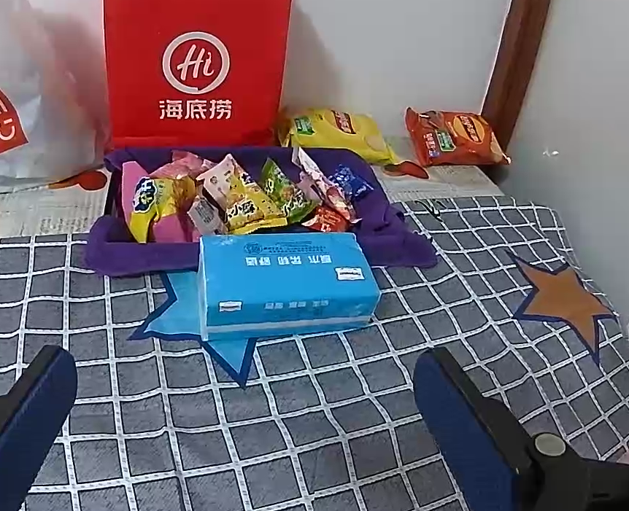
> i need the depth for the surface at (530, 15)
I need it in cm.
approx. 66.5 centimeters
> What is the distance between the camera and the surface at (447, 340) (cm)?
approx. 44.2 centimeters
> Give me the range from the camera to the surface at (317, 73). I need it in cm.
approx. 68.1 centimeters
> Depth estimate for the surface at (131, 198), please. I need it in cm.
approx. 43.5 centimeters
